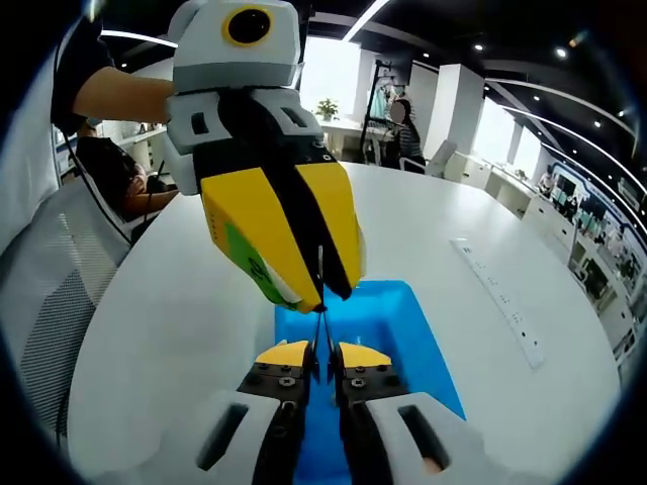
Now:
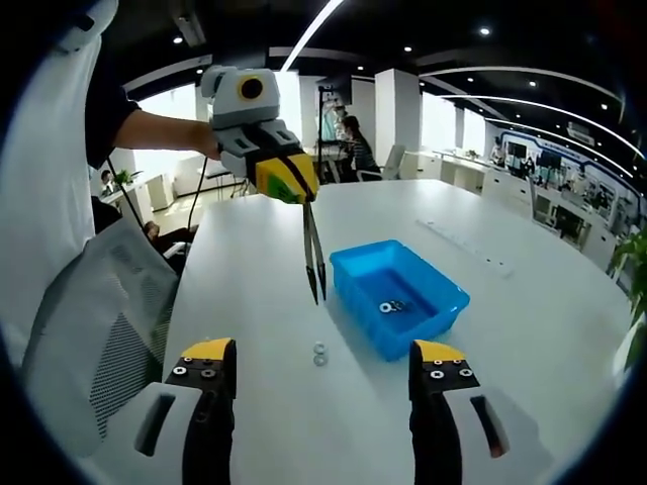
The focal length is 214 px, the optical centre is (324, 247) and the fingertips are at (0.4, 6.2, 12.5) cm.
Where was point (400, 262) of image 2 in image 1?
[399, 316]
